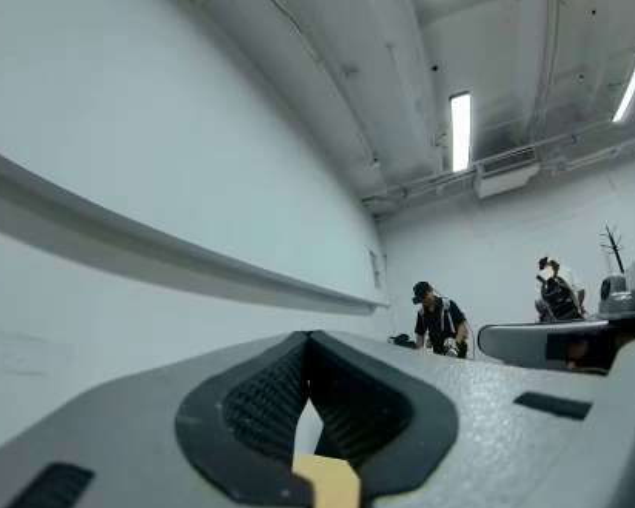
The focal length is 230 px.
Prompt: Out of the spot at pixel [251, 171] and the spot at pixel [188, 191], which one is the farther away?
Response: the spot at pixel [251, 171]

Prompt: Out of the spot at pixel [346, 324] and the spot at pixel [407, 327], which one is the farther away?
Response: the spot at pixel [407, 327]

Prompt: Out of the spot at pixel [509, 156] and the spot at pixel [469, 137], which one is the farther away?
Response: the spot at pixel [509, 156]

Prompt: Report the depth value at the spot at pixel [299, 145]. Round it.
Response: 2.0 m

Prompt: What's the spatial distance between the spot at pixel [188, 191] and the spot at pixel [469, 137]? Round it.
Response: 2.7 m

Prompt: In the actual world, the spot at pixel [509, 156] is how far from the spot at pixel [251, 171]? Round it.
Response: 3.7 m

